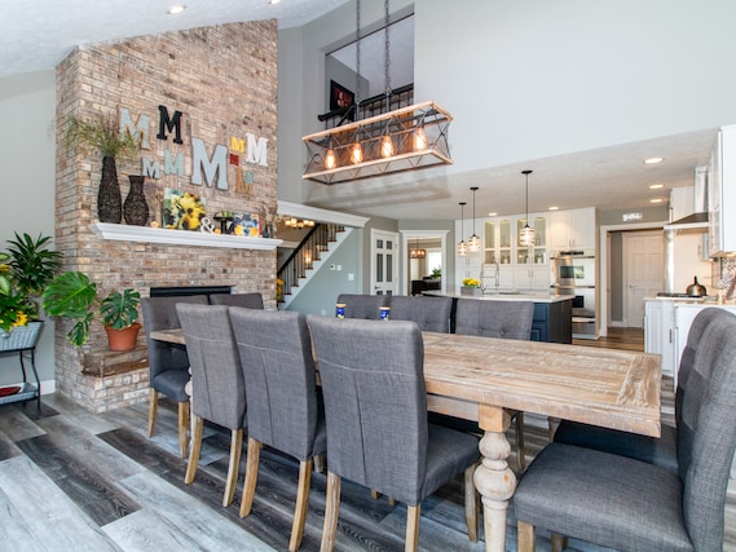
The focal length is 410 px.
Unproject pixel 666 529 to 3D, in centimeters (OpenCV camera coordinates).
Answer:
(78, 66, 104)

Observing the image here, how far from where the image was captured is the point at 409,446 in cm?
133

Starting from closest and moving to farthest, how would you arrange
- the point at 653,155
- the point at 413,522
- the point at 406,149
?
the point at 413,522 < the point at 653,155 < the point at 406,149

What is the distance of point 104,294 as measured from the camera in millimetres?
3772

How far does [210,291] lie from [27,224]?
1.74 metres

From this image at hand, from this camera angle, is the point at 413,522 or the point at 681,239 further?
the point at 681,239

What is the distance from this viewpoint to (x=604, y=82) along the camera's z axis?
3865 mm

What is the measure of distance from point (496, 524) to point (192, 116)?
474cm

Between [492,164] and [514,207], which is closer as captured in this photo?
[492,164]

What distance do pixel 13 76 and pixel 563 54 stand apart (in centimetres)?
530

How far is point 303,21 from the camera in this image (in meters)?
6.46

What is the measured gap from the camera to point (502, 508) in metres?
1.34

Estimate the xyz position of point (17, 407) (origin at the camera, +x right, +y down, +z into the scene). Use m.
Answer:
(-2.97, 1.12, 3.50)

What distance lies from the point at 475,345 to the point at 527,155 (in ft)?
9.78

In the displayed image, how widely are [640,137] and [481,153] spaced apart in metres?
1.54

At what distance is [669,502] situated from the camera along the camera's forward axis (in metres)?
1.14

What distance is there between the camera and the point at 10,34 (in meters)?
3.15

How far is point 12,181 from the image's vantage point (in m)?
3.81

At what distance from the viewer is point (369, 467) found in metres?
1.42

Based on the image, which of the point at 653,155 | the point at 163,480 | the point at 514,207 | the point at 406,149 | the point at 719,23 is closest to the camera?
the point at 163,480

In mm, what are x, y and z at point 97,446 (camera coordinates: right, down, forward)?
(-1763, 1115, 2683)

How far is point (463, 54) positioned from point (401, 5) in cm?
134
